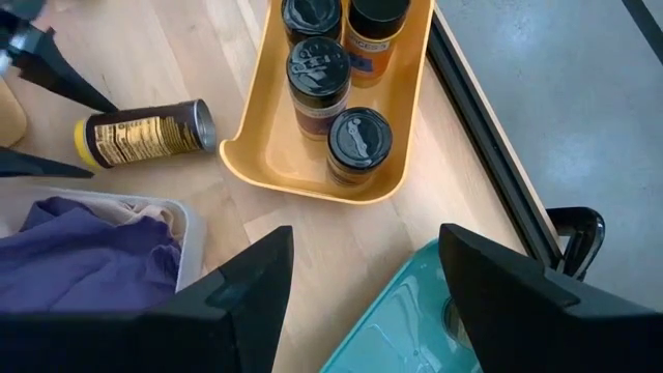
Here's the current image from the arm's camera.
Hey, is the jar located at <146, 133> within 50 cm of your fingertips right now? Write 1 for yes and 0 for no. 1
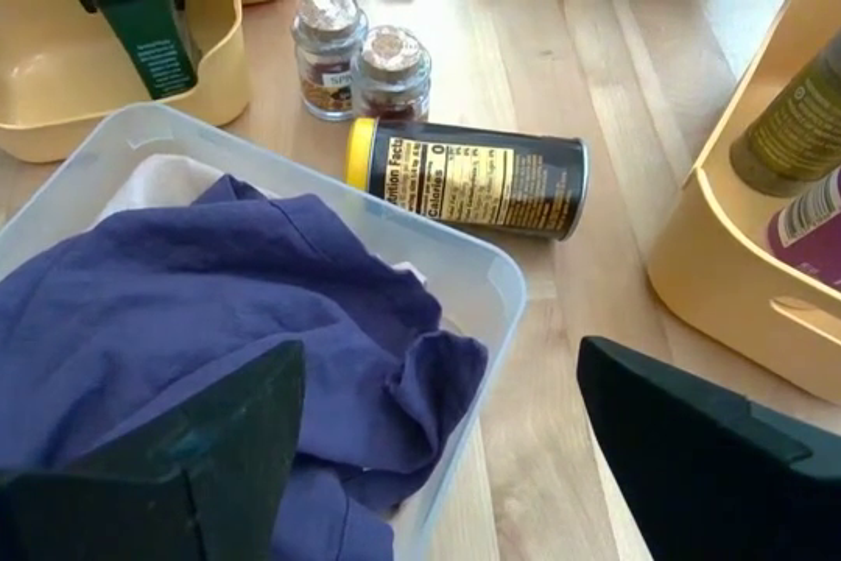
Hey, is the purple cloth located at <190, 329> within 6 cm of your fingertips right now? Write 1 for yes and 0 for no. 0
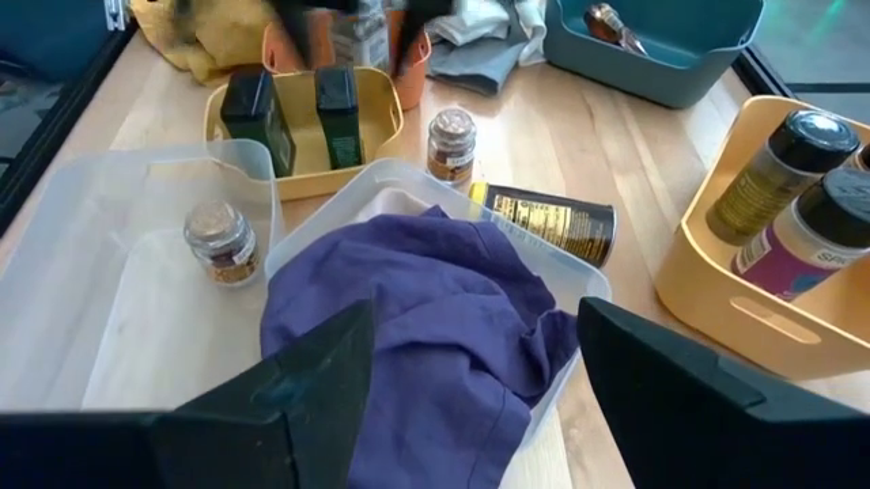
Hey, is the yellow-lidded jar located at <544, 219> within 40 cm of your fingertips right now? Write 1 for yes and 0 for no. 1
